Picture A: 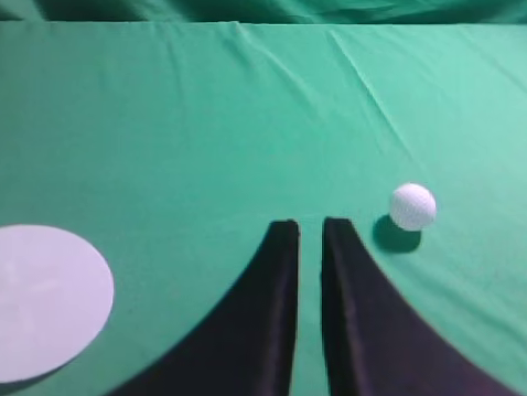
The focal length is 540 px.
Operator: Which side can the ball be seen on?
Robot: right
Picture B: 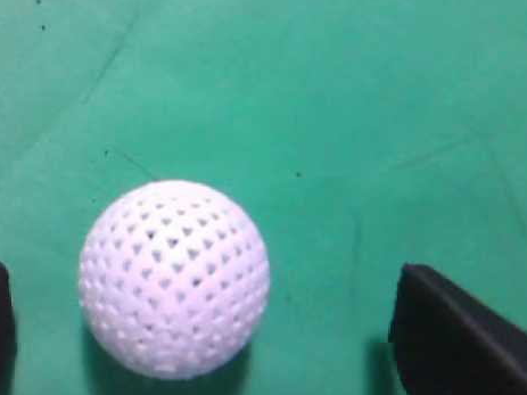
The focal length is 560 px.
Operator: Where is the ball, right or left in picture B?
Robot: left
